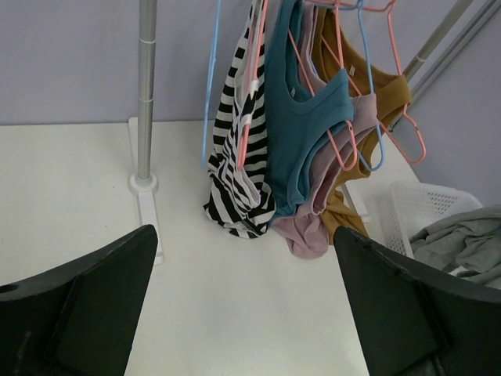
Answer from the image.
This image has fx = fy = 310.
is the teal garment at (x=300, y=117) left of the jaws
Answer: No
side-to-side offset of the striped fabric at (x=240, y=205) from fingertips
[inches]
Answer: Left: 0.8 inches
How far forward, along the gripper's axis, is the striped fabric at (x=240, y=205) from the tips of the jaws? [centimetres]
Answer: 25.9 centimetres
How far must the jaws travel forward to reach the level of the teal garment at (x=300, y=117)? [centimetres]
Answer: 34.3 centimetres
